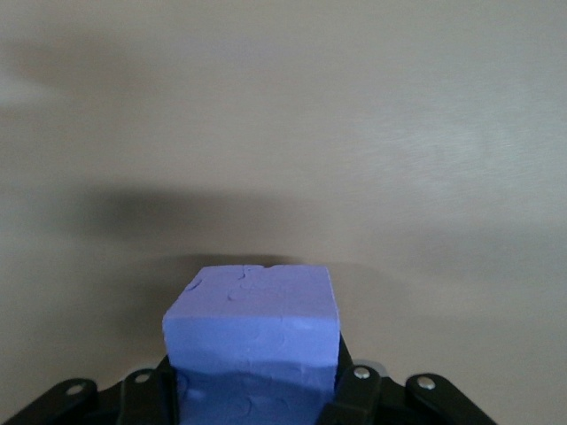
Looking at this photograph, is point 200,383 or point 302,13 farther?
point 302,13

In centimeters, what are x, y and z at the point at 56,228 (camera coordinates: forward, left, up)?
(20.9, 14.1, -0.9)

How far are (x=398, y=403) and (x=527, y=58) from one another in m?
0.193

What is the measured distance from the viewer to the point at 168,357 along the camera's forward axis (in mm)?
127

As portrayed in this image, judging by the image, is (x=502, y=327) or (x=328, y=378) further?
(x=502, y=327)

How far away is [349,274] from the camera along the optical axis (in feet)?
0.667

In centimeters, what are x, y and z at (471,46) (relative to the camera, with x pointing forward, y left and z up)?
(18.7, -10.3, 9.3)

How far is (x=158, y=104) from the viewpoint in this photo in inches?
7.79

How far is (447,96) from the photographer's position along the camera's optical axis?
7.51 inches

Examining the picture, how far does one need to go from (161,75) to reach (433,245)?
0.609 ft

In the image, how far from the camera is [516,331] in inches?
7.96

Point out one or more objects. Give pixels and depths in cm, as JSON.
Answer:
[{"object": "violet block", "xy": [252, 340], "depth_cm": 11.4}]

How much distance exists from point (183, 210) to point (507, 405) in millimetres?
228

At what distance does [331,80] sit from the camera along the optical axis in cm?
19.2

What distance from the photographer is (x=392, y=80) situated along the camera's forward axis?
0.627 ft

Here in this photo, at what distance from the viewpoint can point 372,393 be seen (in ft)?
0.333

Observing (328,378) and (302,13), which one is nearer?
(328,378)

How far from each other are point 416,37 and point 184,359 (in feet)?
0.643
